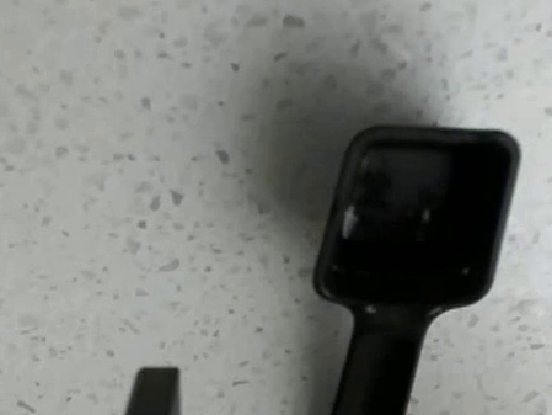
[request] the counter seen at (47, 257) further than 500 mm from cam
Reply YES or NO.
[reply] NO
[request] Tell me the distance from the viewpoint to the black measuring scoop seen at (391, 310).
[reply] ~232 mm
[request] Which has the lower depth value, point (306, 387) or point (453, 27)?
[reply] point (453, 27)
[request] From where this photo was taken, how far away is point (293, 235)?
[reply] ~243 mm
[request] How distant is the counter seen at (47, 257) from the black measuring scoop seen at (391, 310)?
[reply] ~93 mm
[request] What's the depth to point (269, 179)?
[reply] ~233 mm
